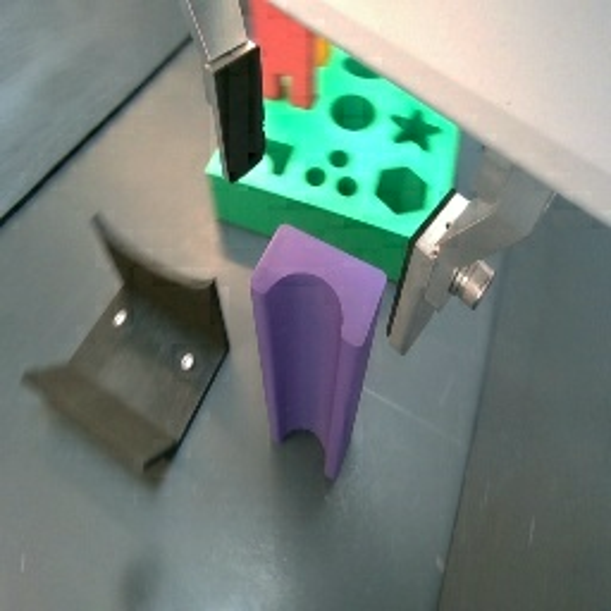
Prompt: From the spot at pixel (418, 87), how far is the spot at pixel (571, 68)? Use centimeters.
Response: 2.7 centimetres

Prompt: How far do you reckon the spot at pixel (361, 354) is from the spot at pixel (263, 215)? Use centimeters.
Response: 22.9 centimetres

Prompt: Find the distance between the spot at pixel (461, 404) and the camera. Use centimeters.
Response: 31.0 centimetres

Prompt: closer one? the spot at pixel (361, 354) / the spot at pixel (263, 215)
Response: the spot at pixel (361, 354)

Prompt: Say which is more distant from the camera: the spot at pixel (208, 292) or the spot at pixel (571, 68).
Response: the spot at pixel (208, 292)

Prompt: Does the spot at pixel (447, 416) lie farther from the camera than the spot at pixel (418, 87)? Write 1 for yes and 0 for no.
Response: 1

